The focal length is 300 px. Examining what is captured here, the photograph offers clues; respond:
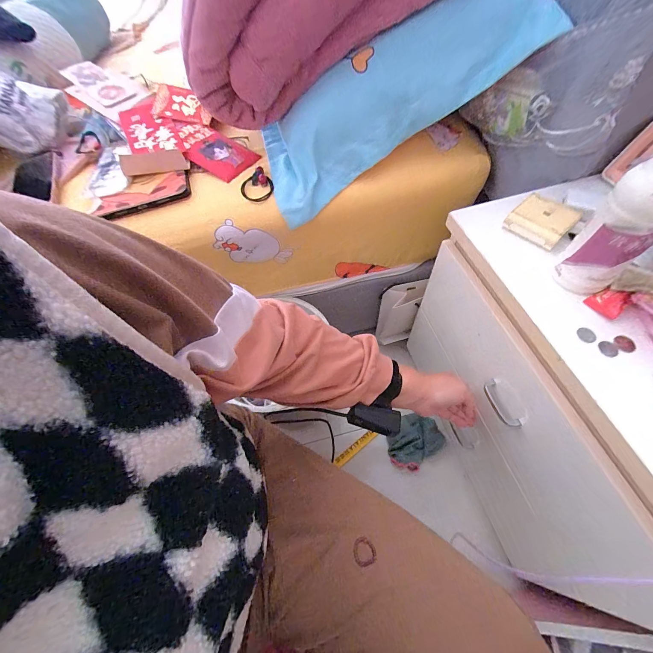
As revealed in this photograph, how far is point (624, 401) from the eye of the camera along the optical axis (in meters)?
0.296

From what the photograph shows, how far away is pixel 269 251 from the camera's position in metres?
0.556

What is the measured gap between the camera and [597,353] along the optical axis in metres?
0.322

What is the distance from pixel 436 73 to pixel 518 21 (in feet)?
0.355

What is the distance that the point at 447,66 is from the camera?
416mm

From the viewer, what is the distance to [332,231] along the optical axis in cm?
53.7

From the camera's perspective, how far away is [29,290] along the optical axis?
118 mm

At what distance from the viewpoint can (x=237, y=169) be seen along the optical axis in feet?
1.758

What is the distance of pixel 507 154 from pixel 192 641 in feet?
2.261

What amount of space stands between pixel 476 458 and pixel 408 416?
17.1 cm

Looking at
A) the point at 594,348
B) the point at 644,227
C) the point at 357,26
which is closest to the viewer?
the point at 644,227

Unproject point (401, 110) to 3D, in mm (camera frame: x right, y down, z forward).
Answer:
(110, -317, 442)

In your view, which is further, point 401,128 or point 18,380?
point 401,128

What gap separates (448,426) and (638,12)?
0.709m

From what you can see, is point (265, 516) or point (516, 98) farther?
point (516, 98)

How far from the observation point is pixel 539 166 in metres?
0.492

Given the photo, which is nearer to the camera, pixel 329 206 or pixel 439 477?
pixel 329 206

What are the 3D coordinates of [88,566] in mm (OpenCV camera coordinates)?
(-122, 123, 154)

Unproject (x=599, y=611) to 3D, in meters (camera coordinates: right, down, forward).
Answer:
(0.342, 0.356, 0.378)

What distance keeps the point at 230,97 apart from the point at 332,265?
315 millimetres

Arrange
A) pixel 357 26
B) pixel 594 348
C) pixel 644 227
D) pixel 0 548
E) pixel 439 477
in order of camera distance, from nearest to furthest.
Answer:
pixel 0 548
pixel 644 227
pixel 594 348
pixel 357 26
pixel 439 477

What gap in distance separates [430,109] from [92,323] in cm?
50.8

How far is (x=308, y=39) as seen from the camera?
1.280ft
